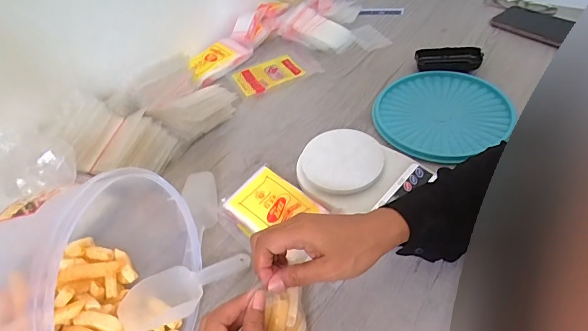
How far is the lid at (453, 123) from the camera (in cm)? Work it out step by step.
Edge pixels: (371, 117), (516, 117)
Physical size ≈ 23.0 cm
Apparent size = 516 - 371 = 145 px
Focal length ≈ 380 px
Depth = focal length * physical size / apparent size = 380 * 23.0 / 145 = 60.3 cm
